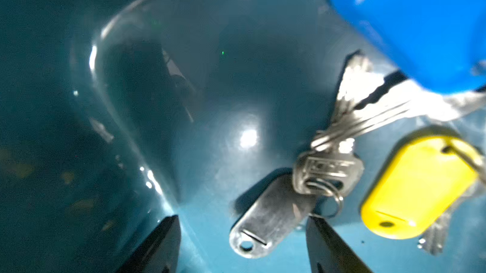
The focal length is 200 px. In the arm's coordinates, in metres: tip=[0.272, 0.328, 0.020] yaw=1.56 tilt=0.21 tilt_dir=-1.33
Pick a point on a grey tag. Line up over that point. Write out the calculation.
Grey tag: at (265, 219)
Where the gripper would land: (251, 220)
Gap right in the picture ≈ 0.007 m
Gap up in the picture ≈ 0.003 m
Picture right, in the arm's axes = (cos(yaw), sin(yaw)) = (cos(1.56), sin(1.56)) = (0.011, 1.000)
Picture up, in the arm's axes = (-sin(yaw), cos(yaw)) = (-1.000, 0.011)
Move = gap right * picture right + gap up * picture up = 0.007 * (0.011, 1.000) + 0.003 * (-1.000, 0.011) = (-0.003, 0.007) m
New position = tip + move = (0.272, 0.328) + (-0.003, 0.007) = (0.269, 0.335) m
Length of the move = sqrt((-0.003)^2 + 0.007^2) = 0.008 m
Lined up already (within 0.02 m)? 0.008 < 0.02, so yes
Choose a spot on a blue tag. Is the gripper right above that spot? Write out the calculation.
Blue tag: at (422, 7)
Where the gripper would land: (251, 220)
Gap right in the picture ≈ 0.041 m
Gap up in the picture ≈ 0.087 m
Picture right, in the arm's axes = (cos(yaw), sin(yaw)) = (cos(1.56), sin(1.56)) = (0.011, 1.000)
Picture up, in the arm's axes = (-sin(yaw), cos(yaw)) = (-1.000, 0.011)
Move = gap right * picture right + gap up * picture up = 0.041 * (0.011, 1.000) + 0.087 * (-1.000, 0.011) = (-0.087, 0.042) m
New position = tip + move = (0.272, 0.328) + (-0.087, 0.042) = (0.185, 0.370) m
Length of the move = sqrt((-0.087)^2 + 0.042^2) = 0.097 m
Lined up (within 0.02 m)? 0.097 >= 0.02, so no
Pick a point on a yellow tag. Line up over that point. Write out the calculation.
Yellow tag: at (416, 187)
Where the gripper would land: (251, 220)
Gap right in the picture ≈ 0.061 m
Gap up in the picture ≈ 0.033 m
Picture right, in the arm's axes = (cos(yaw), sin(yaw)) = (cos(1.56), sin(1.56)) = (0.011, 1.000)
Picture up, in the arm's axes = (-sin(yaw), cos(yaw)) = (-1.000, 0.011)
Move = gap right * picture right + gap up * picture up = 0.061 * (0.011, 1.000) + 0.033 * (-1.000, 0.011) = (-0.032, 0.061) m
New position = tip + move = (0.272, 0.328) + (-0.032, 0.061) = (0.240, 0.389) m
Length of the move = sqrt((-0.032)^2 + 0.061^2) = 0.069 m
Lined up already (within 0.02 m)? 0.069 >= 0.02, so no
